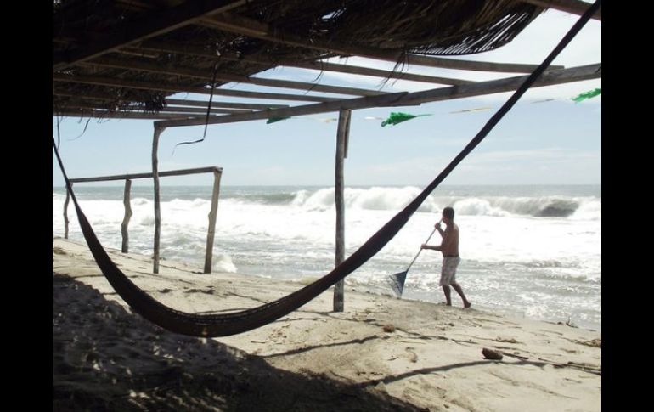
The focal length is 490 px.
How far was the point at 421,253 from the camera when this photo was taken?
35.6 ft

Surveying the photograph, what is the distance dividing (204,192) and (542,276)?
1645 inches

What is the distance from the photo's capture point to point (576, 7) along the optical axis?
1.95 m

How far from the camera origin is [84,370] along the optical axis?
2445 mm

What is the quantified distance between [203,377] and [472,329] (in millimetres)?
2462

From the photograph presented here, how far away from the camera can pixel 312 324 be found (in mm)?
3912

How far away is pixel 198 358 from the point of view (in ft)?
9.55

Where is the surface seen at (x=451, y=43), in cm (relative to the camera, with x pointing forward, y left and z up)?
(251, -64, 84)

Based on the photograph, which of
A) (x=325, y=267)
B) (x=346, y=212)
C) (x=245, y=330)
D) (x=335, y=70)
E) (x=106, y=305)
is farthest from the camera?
(x=346, y=212)

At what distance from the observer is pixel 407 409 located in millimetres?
2350

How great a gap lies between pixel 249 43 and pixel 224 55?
7.0 inches

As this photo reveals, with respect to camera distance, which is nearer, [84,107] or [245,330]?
[245,330]

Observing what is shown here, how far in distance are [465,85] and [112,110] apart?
3.43 m

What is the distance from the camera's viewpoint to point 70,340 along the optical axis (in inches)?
114

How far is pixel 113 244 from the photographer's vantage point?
1275cm

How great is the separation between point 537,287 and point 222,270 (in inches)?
209

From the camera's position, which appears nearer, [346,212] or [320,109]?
[320,109]

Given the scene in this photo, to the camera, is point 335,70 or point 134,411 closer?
point 134,411

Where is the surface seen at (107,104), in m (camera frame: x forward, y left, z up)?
(4.62, 2.09, 0.96)

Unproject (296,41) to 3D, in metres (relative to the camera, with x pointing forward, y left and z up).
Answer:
(2.50, 0.16, 0.85)

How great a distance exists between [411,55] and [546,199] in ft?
71.0

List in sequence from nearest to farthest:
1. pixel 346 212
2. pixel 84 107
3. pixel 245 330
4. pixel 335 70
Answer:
pixel 245 330, pixel 335 70, pixel 84 107, pixel 346 212

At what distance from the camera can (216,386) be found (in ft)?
7.94
